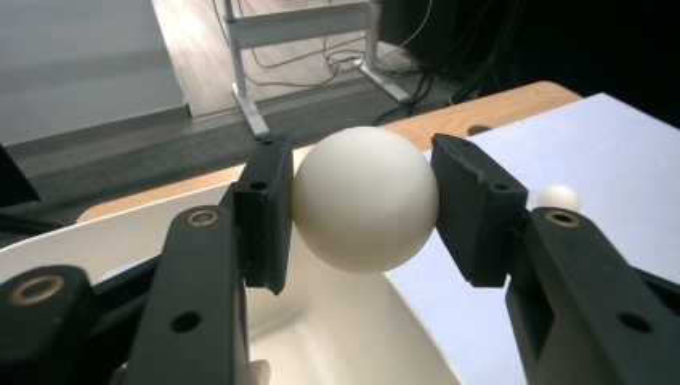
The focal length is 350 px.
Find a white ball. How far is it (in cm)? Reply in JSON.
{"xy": [364, 185], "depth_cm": 10.3}
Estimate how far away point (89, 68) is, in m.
1.427
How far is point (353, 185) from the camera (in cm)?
10.3
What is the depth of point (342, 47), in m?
2.398
